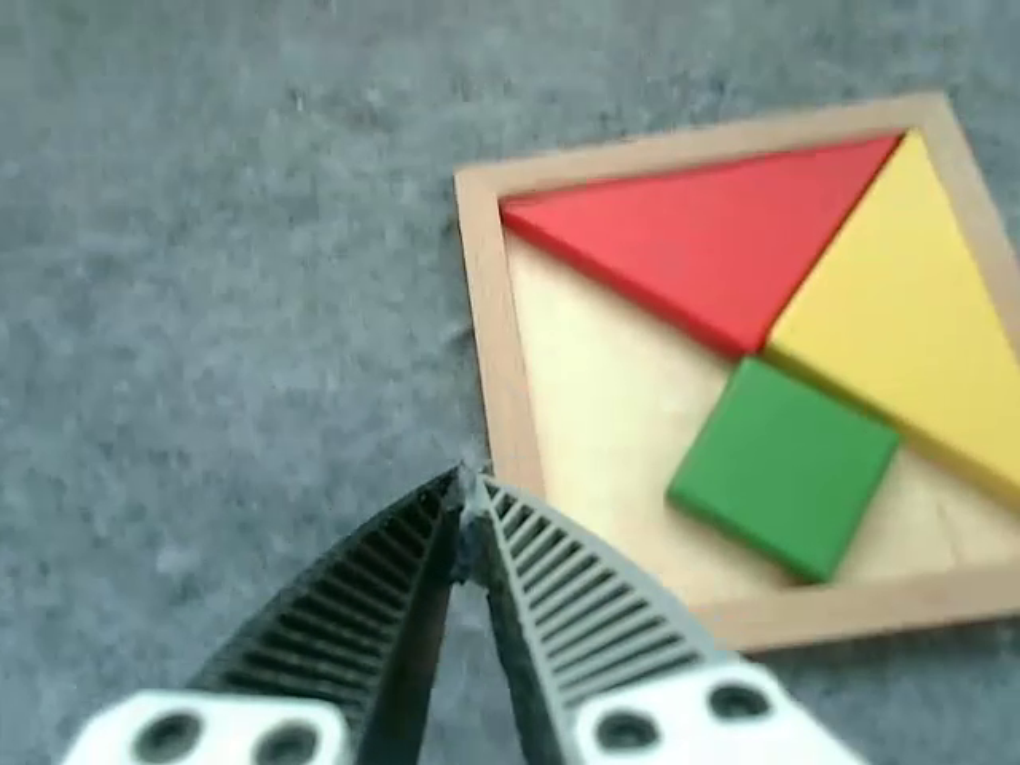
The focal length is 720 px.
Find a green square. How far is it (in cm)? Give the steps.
Position in the image: (784, 466)
Edge pixels: (745, 540), (825, 395)
Span in the image = √((825 - 745)² + (540 - 395)²) = 166 px
Physical span ≈ 3.4 cm
Depth = focal length · physical span / span in the image = 720 · 3.4 / 166 = 14.7 cm
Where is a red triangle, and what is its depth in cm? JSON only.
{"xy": [713, 246], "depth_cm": 16.2}
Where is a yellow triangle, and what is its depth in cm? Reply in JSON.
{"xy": [890, 319], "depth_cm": 15.2}
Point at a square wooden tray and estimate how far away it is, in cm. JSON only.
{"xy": [600, 394], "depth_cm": 16.0}
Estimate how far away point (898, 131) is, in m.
0.169
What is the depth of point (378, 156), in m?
0.191
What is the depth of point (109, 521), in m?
0.164
